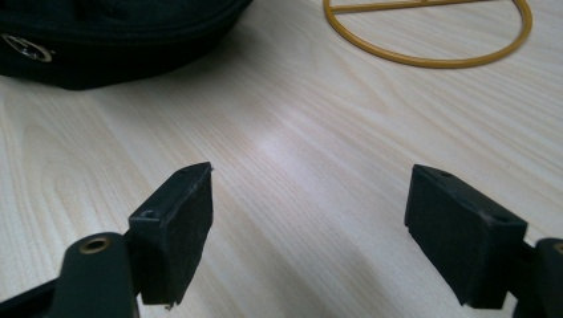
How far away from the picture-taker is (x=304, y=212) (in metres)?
0.141

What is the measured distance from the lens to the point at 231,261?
0.129 metres

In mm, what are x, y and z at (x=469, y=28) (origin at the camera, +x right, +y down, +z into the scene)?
(143, -99, 218)

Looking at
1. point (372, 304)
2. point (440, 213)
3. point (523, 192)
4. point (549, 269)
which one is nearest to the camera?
point (549, 269)

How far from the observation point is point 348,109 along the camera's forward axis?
0.582 ft

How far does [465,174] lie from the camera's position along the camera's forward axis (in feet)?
0.487

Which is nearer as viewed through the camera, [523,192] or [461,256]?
[461,256]

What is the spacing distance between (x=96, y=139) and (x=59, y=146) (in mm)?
22

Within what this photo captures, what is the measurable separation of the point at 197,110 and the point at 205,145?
0.095ft

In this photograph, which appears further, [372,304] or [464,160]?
[464,160]

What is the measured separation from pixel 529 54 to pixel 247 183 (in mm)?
212

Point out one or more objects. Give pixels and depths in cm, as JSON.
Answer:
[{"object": "metal eyelet", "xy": [27, 47], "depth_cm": 17.6}]

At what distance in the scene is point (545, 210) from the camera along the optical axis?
136 mm

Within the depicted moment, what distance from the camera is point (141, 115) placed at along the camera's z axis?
0.182 m

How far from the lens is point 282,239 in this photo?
0.440 feet

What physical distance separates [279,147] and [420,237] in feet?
0.301

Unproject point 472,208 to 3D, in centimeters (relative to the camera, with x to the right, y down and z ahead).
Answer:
(4.5, 1.2, 6.8)

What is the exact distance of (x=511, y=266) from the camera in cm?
6.3
